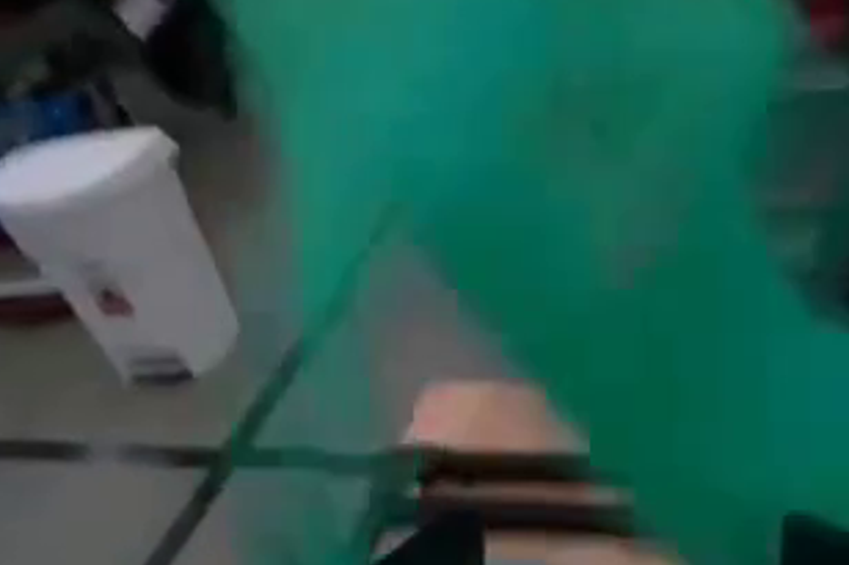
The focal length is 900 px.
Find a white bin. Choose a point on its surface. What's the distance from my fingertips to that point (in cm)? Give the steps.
Where the fingertips would meet: at (634, 552), depth ≈ 11.0 cm
White bin: at (84, 194), depth ≈ 205.0 cm
Ahead = object depth - fingertip depth = 205.0 - 11.0 = 194.0 cm
Right of the fingertips ≈ -108.9 cm
Down from the fingertips ≈ -48.6 cm
Straight-line distance = √(ahead² + right² + down²) = √(194.0² + (-108.9)² + (-48.6)²) = 227.7 cm
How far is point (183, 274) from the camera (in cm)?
228.6
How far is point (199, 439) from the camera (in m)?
2.212
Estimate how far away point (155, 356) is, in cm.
239.1
